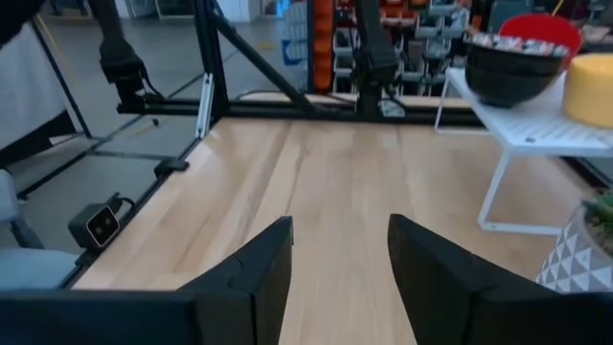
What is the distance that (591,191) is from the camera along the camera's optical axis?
1.636 feet

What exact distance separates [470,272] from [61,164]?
292.8cm

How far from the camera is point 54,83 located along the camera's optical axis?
94.64 inches

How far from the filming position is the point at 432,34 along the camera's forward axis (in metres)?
2.042

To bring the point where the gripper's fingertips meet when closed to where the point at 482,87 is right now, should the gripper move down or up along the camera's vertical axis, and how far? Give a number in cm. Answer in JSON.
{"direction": "up", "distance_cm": 14.1}

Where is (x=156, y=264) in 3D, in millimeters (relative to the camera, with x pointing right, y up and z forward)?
(-192, -114, 393)

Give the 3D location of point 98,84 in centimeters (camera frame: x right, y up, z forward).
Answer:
(-235.3, 101.7, 346.5)

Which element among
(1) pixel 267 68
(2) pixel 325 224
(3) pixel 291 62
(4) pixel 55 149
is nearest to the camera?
(2) pixel 325 224

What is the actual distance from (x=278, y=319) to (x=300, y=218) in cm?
37.8

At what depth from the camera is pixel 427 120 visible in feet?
2.326

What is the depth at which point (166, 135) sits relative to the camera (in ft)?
8.784

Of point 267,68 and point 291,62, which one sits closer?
point 267,68

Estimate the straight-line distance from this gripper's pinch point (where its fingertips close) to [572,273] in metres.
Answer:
0.268

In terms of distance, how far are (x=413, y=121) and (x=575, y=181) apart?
315mm

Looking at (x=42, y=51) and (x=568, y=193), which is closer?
(x=568, y=193)

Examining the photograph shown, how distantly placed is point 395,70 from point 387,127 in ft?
0.411

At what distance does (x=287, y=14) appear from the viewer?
2.949 m

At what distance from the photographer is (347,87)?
8.407 feet

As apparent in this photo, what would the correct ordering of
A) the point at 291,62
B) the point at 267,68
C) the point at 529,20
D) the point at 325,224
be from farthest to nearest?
the point at 291,62, the point at 267,68, the point at 529,20, the point at 325,224

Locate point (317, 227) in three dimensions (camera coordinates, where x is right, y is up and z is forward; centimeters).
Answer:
(1.4, -7.4, 44.3)

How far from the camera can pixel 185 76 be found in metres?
3.223

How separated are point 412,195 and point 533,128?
185 mm

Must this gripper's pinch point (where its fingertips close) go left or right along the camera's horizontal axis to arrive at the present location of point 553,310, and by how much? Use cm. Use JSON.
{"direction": "right", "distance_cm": 2.3}

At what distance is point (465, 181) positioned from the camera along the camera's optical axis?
20.83 inches

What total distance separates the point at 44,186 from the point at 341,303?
2.488 meters

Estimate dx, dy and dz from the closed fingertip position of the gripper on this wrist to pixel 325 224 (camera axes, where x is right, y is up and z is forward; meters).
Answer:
(0.015, -0.052, 0.339)
